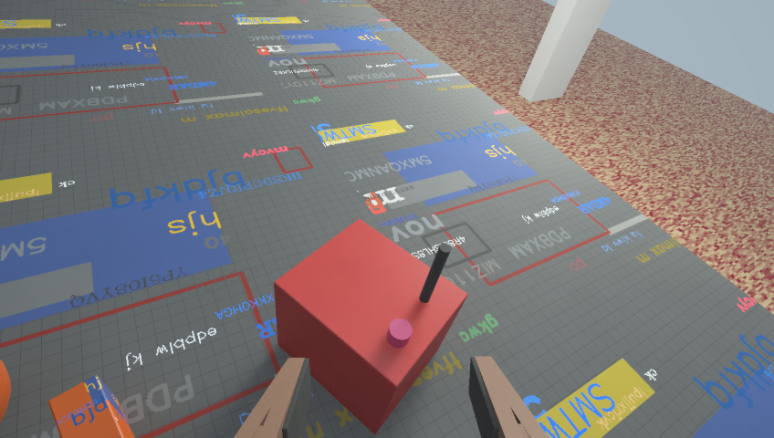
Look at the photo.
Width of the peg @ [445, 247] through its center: 6 mm
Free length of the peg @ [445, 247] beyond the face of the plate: 46 mm
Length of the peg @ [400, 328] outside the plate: 9 mm
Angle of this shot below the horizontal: 44°
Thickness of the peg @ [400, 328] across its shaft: 12 mm
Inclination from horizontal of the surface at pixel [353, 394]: 90°
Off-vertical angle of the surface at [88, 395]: 90°
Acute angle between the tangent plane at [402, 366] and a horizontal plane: 0°
